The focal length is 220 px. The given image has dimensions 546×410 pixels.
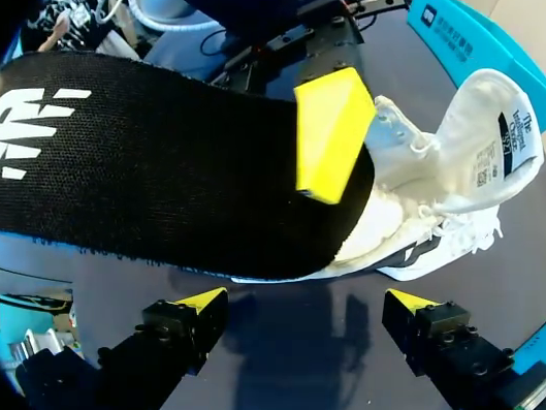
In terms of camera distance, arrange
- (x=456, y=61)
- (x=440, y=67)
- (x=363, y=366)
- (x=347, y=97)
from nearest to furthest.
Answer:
(x=347, y=97) → (x=363, y=366) → (x=456, y=61) → (x=440, y=67)

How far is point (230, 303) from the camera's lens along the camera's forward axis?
184 millimetres

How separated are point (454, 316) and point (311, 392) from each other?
0.173 m

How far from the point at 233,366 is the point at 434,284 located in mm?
216

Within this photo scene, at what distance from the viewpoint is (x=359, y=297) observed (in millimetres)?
172

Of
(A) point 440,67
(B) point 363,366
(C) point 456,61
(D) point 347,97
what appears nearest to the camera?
(D) point 347,97

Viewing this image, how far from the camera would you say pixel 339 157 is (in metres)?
0.064

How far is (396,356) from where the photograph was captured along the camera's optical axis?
0.147 metres

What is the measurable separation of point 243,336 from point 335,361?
8.9 centimetres

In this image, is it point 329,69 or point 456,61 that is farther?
point 456,61

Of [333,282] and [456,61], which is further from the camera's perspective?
[456,61]

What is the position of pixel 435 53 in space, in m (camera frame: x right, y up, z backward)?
(0.322, 0.334, -0.277)

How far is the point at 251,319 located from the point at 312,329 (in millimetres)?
56

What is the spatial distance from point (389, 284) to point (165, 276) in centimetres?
22.3

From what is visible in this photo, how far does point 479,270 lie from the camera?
0.515 feet

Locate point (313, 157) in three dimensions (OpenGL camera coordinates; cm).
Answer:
(1.2, 1.4, -6.2)

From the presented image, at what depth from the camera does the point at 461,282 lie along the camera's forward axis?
0.158 meters

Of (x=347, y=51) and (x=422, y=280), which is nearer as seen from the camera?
(x=347, y=51)

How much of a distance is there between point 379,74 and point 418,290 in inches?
11.91

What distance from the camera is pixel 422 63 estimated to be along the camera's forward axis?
0.886ft

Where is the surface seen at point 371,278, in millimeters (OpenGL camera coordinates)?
(88, -68, -176)

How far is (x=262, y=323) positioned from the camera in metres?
0.175

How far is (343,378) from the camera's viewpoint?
0.485ft
